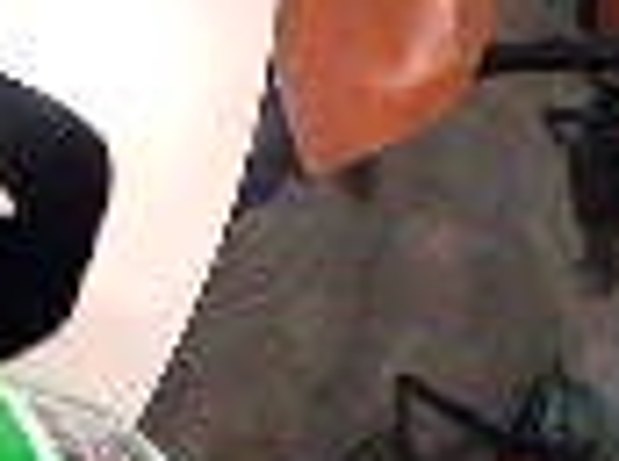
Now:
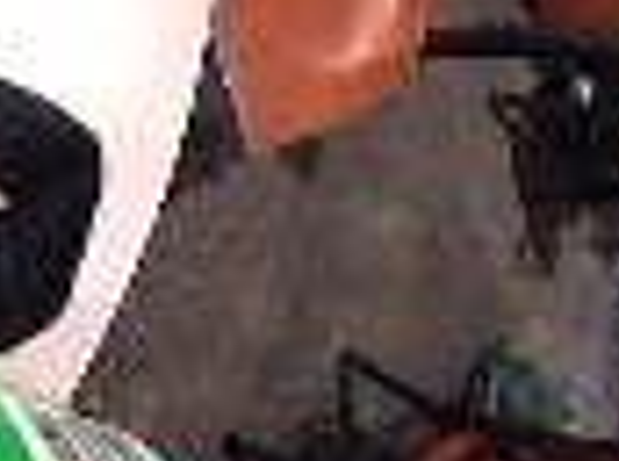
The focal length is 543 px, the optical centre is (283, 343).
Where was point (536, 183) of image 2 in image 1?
[594, 200]
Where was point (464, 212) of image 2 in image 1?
[523, 231]
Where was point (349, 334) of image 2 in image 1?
[407, 358]
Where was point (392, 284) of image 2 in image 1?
[450, 306]
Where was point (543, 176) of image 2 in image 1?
[601, 192]
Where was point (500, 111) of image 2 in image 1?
[557, 126]
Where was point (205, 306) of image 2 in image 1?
[264, 330]
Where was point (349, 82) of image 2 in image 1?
[406, 99]
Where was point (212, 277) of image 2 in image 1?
[271, 301]
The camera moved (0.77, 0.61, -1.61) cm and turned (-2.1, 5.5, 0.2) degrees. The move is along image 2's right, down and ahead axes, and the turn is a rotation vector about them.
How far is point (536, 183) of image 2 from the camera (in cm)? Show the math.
Same point in image 1: (594, 200)
Lens distortion: too large to triangulate
Depth ≈ 176.7 cm
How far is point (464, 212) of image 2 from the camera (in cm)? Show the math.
Same point in image 1: (523, 231)
Lens distortion: too large to triangulate
Depth ≈ 156.6 cm
